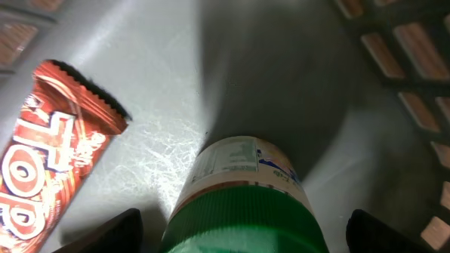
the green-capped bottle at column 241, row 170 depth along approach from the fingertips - 1.3 centimeters.
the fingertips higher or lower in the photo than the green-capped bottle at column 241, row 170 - Lower.
